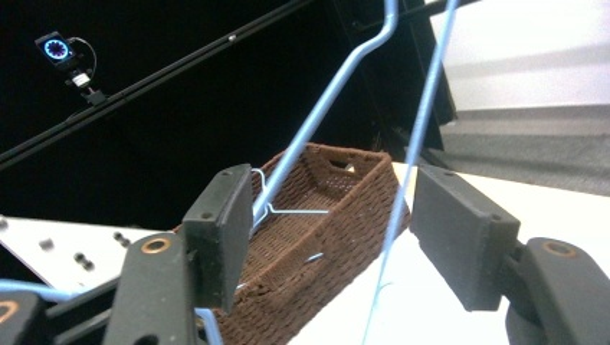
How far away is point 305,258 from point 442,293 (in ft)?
0.530

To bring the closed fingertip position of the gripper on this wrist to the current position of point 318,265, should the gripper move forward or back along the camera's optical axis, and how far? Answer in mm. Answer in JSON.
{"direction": "forward", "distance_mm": 283}

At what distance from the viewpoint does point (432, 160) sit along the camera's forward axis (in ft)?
4.947

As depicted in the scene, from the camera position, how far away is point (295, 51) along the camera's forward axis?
126.9 centimetres

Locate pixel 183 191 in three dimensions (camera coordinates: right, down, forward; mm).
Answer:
(-456, 75, 1179)

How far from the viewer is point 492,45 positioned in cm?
146.3

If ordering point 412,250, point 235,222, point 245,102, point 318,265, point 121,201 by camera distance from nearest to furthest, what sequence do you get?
point 235,222 → point 318,265 → point 412,250 → point 121,201 → point 245,102

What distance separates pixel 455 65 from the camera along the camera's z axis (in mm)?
1652

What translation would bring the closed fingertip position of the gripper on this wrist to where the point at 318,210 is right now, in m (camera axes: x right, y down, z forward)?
(0.019, 0.068, 0.492)

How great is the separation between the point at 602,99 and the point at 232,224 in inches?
71.11

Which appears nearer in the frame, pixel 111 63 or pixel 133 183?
pixel 111 63

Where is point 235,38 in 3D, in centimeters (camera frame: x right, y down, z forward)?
(-25.2, -48.8, 113.5)

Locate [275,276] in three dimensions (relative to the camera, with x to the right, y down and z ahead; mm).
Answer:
(-33, 121, 361)

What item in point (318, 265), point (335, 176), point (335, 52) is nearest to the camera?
point (318, 265)

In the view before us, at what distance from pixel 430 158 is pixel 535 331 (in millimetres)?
1557

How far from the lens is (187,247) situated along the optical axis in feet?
0.236

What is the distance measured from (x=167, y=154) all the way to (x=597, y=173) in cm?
159.5

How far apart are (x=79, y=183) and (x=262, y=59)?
2.518 ft

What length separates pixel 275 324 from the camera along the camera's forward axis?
0.383 m

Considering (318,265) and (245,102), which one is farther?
(245,102)

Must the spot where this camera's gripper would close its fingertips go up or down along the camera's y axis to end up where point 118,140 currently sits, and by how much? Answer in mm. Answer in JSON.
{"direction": "up", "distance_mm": 113}

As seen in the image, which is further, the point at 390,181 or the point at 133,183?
the point at 133,183

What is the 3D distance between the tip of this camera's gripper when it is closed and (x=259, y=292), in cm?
28.2

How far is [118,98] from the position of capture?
1.009 meters

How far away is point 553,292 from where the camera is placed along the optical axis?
0.055m

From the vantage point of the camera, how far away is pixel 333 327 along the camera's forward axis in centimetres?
38.5

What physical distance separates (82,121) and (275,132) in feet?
2.189
